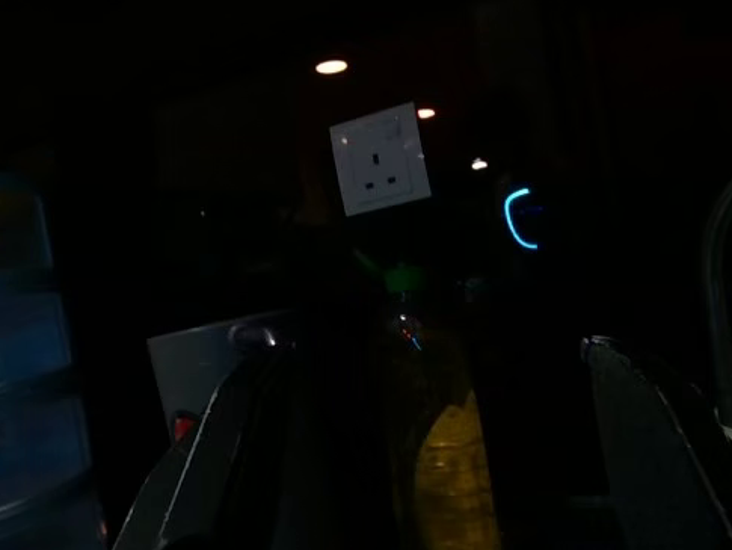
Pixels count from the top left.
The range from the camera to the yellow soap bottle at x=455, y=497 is 46.0 centimeters.
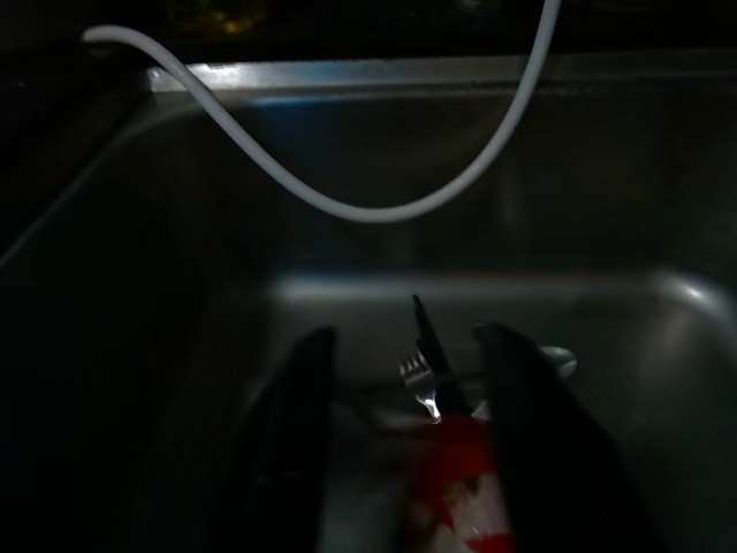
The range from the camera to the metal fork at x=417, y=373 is 38.0 centimeters.
